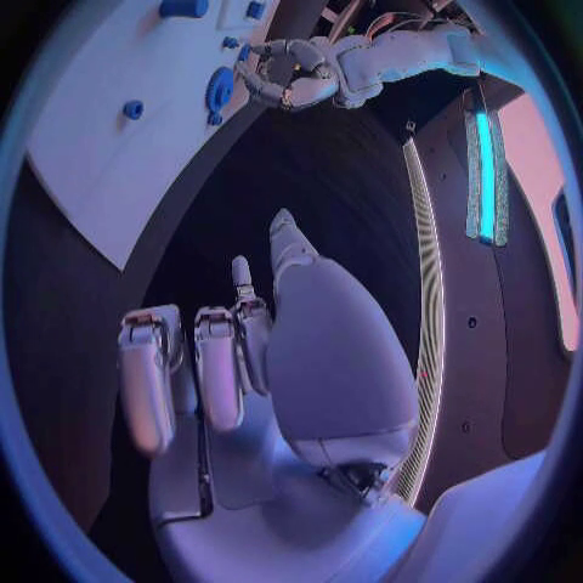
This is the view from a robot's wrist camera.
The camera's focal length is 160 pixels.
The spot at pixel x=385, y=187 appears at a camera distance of 1.30 meters.
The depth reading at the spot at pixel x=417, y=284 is 1.28 meters.
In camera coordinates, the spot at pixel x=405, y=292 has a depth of 1.15 meters.
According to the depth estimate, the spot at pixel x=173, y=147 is 0.16 meters from the camera.
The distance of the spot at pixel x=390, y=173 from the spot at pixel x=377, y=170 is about 0.35 meters.
